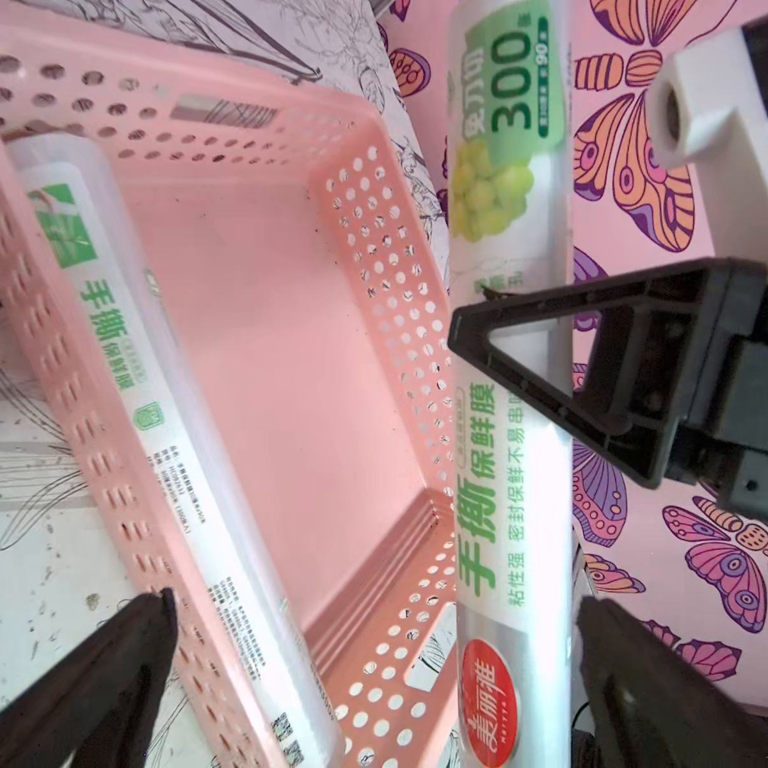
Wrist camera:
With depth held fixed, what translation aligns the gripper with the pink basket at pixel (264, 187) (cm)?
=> 8.5 centimetres to the left, 6.0 centimetres up
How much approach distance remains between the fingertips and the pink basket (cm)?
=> About 28.6 centimetres
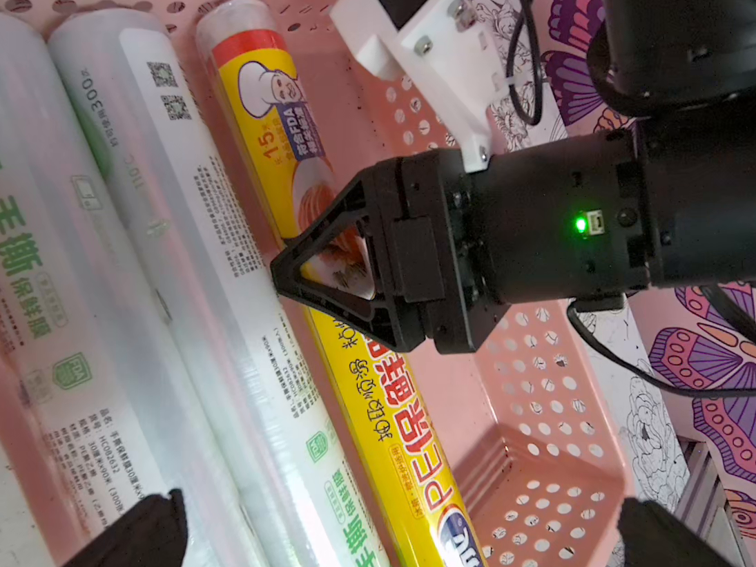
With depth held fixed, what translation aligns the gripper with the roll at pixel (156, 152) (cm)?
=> 9.7 centimetres to the left, 4.1 centimetres up
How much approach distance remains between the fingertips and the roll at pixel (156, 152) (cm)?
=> About 11.9 centimetres
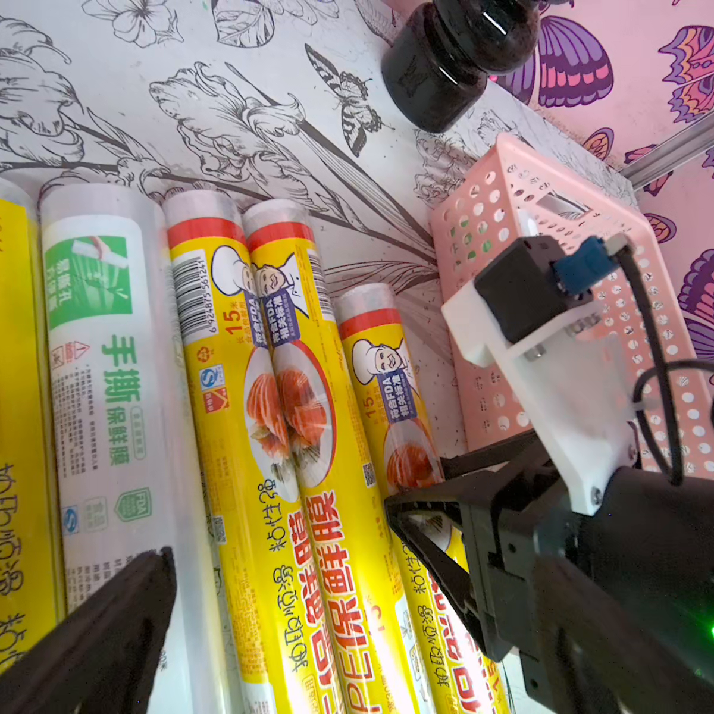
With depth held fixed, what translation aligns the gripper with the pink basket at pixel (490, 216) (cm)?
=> 9.8 centimetres to the right, 3.8 centimetres up
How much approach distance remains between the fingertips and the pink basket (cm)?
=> About 23.7 centimetres
